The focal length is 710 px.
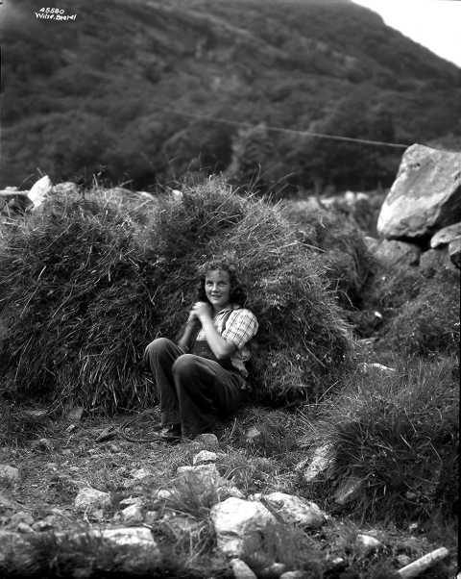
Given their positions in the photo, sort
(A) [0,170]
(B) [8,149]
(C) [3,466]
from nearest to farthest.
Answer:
(C) [3,466] < (A) [0,170] < (B) [8,149]

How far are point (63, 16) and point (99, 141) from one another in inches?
479

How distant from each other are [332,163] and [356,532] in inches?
685

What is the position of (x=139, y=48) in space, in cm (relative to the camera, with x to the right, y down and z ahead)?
(-300, -795, 2362)

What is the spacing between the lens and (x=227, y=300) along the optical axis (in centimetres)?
509

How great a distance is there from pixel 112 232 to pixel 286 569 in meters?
3.07

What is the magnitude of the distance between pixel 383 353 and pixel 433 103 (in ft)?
61.8

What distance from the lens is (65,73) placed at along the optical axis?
67.5 ft

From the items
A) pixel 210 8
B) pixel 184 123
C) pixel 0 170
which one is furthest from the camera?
pixel 210 8

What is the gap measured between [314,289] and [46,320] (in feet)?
6.63

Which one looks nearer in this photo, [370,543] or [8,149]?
[370,543]

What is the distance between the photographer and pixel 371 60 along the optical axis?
25.0 metres

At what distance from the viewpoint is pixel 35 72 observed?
19.3 m

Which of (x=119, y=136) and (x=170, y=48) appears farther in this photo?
(x=170, y=48)

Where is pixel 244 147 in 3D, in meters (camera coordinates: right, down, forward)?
(0.35, -3.58, 18.06)

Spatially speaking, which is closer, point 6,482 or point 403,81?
point 6,482

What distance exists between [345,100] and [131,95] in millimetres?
6621

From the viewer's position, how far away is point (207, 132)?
2036 centimetres

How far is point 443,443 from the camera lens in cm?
391

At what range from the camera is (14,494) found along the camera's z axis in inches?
154

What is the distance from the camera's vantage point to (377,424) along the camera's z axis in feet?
13.2

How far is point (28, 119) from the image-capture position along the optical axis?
18328mm

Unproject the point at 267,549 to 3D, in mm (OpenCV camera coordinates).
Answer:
(173, 1212, 3336)
